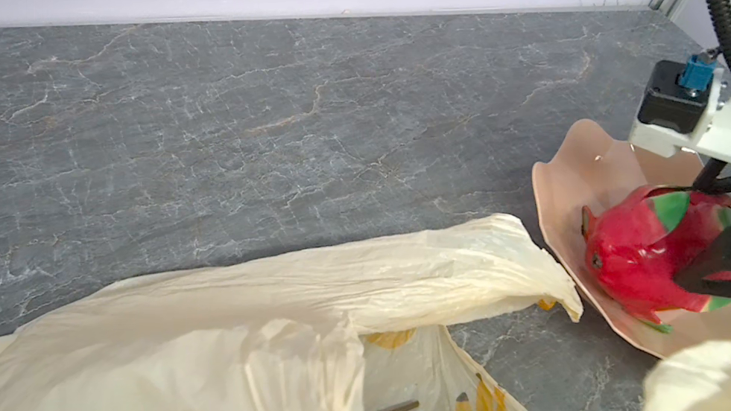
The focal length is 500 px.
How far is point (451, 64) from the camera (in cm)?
63.6
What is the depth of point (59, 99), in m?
0.50
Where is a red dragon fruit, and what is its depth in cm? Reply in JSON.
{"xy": [649, 235], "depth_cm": 38.1}
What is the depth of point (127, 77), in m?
0.54
